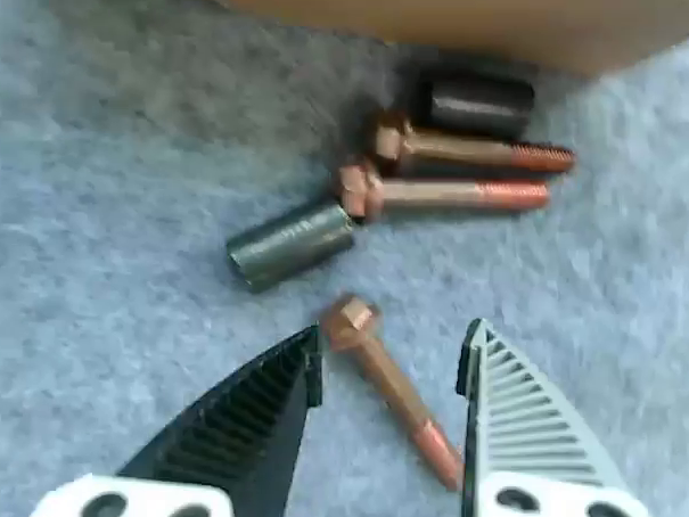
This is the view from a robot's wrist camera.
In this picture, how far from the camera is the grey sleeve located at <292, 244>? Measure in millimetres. 136 mm.
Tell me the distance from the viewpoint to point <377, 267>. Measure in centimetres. 15.8 cm.
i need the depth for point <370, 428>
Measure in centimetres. 15.8 cm.
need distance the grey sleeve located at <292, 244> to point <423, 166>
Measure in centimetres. 5.0 cm.
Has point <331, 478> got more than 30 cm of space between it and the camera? No.
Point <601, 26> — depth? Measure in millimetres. 140 mm.
